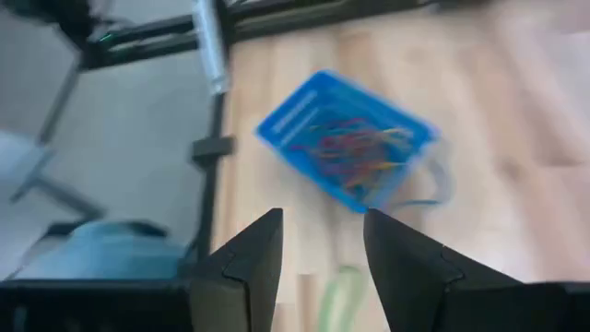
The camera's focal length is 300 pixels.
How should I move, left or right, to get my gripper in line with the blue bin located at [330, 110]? Horizontally, the blue bin located at [330, 110] is offset from the gripper to the right.
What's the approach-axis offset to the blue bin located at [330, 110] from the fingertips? The gripper's remaining advance to be level with the blue bin located at [330, 110] is 0.289 m.
